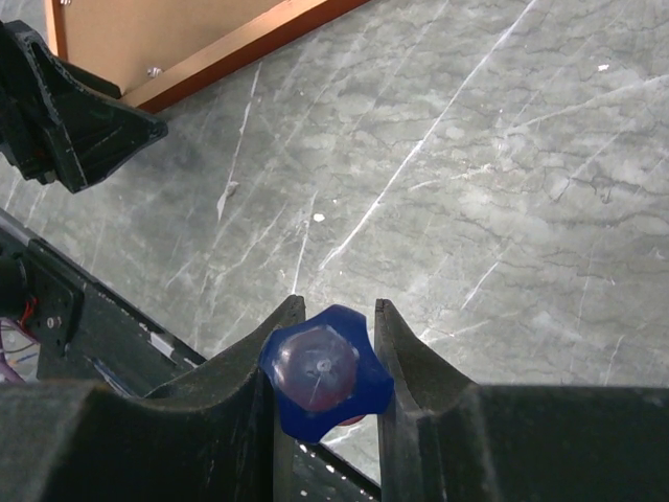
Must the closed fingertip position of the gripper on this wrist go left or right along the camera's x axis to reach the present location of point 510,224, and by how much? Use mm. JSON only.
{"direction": "right", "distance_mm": 87}

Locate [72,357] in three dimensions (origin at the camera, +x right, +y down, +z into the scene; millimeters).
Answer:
(-250, 102, 446)

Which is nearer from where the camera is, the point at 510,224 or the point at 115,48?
the point at 510,224

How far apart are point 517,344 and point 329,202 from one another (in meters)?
0.137

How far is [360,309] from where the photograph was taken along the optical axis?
273 mm

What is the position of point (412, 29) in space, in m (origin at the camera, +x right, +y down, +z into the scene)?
(0.044, -0.125, 0.252)

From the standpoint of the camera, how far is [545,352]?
216 mm

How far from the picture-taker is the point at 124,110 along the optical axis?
31.2 centimetres

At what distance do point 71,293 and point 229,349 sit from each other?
400 mm

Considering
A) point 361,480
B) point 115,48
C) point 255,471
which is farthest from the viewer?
point 115,48

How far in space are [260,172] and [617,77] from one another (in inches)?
8.48

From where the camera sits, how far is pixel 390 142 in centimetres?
26.1

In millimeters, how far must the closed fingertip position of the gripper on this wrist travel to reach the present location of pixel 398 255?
116

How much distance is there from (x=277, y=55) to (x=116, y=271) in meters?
0.239

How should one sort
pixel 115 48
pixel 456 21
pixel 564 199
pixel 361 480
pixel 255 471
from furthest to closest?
pixel 115 48 > pixel 361 480 > pixel 456 21 > pixel 564 199 > pixel 255 471

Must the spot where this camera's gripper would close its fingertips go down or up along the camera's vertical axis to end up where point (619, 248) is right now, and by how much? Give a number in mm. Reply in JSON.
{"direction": "up", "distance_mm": 19}

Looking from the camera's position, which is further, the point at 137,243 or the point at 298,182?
the point at 137,243

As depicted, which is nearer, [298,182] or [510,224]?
[510,224]

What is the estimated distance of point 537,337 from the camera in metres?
0.218

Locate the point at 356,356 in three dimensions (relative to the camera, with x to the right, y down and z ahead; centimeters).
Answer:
(0.5, 2.1, 9.1)

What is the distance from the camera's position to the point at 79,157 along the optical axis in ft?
0.981

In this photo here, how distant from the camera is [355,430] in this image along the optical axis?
0.276 meters

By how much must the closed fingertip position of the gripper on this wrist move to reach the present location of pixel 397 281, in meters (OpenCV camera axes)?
(0.034, 0.000, 0.110)

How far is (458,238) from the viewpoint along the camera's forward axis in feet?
0.784

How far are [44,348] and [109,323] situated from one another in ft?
0.347

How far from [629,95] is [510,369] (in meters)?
0.140

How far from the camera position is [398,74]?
25.7cm
